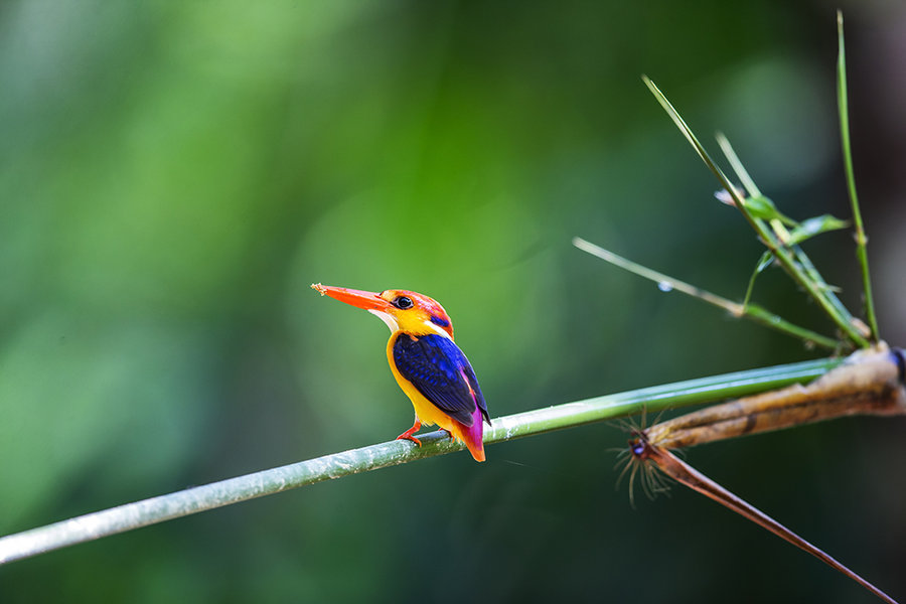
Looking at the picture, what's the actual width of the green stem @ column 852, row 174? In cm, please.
about 0.5 cm
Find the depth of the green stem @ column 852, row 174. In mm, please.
about 606 mm
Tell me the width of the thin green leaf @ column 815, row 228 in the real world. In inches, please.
about 0.3 in
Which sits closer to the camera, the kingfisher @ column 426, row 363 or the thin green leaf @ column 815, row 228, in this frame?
the kingfisher
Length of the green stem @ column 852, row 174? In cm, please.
about 16.0 cm
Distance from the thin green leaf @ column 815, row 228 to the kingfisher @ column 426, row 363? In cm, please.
about 25.5 cm
